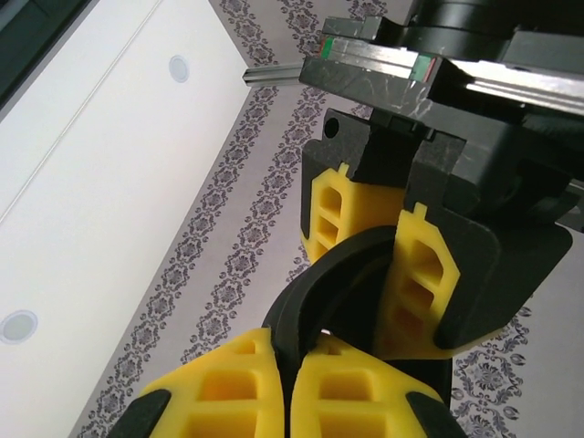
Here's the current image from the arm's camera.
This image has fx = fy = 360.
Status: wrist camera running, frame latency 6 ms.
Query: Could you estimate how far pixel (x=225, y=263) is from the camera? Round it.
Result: 68 centimetres
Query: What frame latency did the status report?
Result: The status reported a frame latency of 6 ms.
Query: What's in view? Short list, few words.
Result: two yellow-fingered grippers, dark curved object, patterned wallpaper, ceiling lights
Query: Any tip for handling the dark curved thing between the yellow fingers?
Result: Keep a steady, moderate grip and don't let one gripper pull before the other releases.
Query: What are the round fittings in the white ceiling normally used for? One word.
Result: lighting
